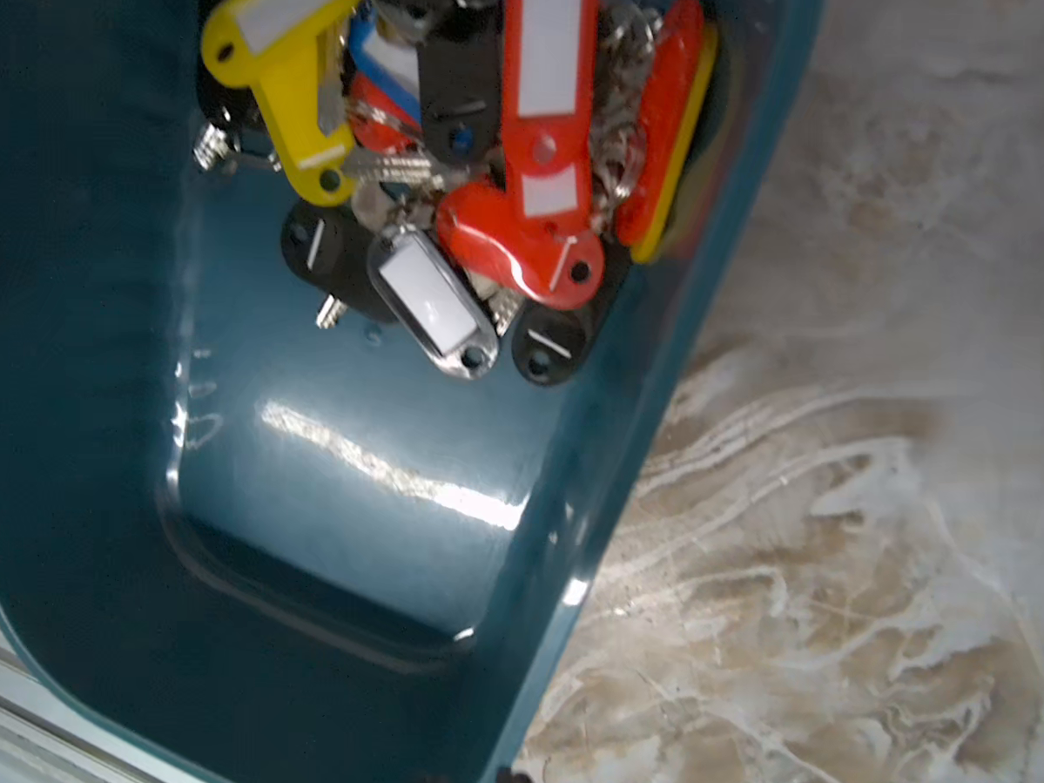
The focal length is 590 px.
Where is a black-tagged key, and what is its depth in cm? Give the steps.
Position in the image: (323, 240)
Edges: (327, 293), (365, 229)
Apparent span = √((365 - 327)² + (293 - 229)²) = 74 px
Real span ≈ 2.2 cm
Depth = focal length × real span / apparent span = 590 × 2.2 / 74 = 17.5 cm
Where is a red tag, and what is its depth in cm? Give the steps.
Position in the image: (538, 124)
Edges: (503, 92), (592, 95)
Apparent span = √((592 - 503)² + (95 - 92)²) = 89 px
Real span ≈ 2.2 cm
Depth = focal length × real span / apparent span = 590 × 2.2 / 89 = 14.6 cm
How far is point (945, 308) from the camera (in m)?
0.153
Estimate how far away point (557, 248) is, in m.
0.160
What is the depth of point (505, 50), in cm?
14.5
